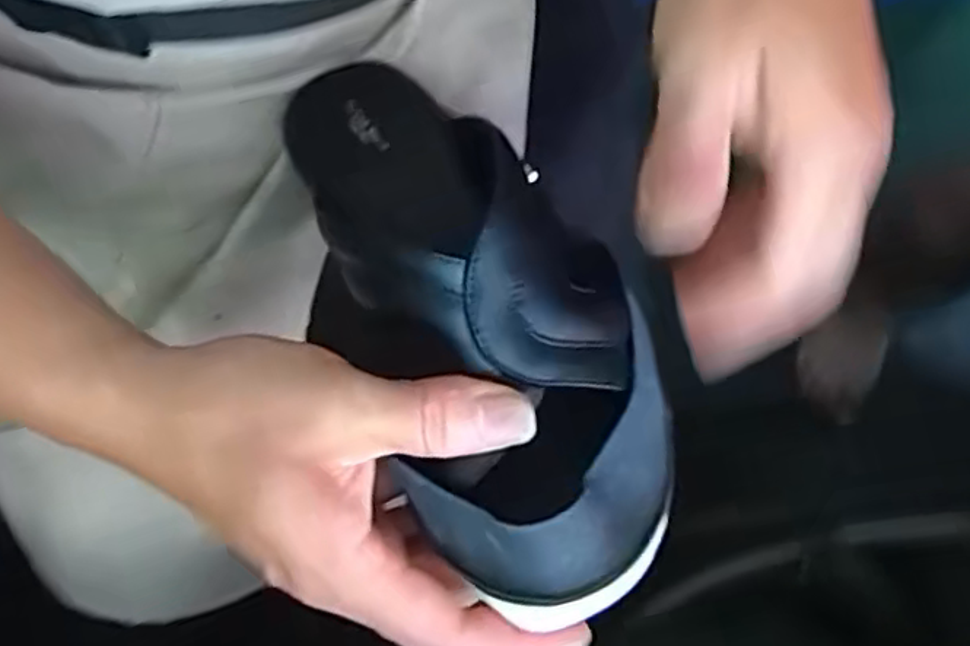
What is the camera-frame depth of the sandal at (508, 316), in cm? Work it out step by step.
Edge pixels: (376, 61), (559, 631)
Actual span parallel to the image plane ≈ 22.0 cm
Span in pixels = √((559 - 376)² + (631 - 61)²) = 599 px
Focal length ≈ 860 px
Distance from the camera = focal length · actual span / span in pixels = 860 · 22.0 / 599 = 31.6 cm
